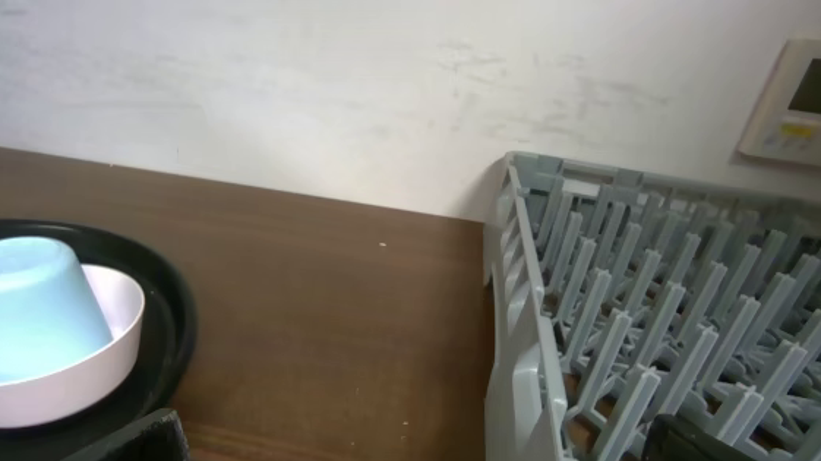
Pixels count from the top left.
> Looking through the wrist camera, on which side of the gripper would you not find the blue cup: right or left?
right
> Is the blue cup farther from the right or left edge of the photo?
right
> If you kept only the pixel columns with index below width / 2, would the part of the white bowl near column 24, row 403 still be visible?
yes
> Laying a cloth over one half of the frame, left or right, which half leaves the part of the white bowl near column 24, row 403 covered?
left
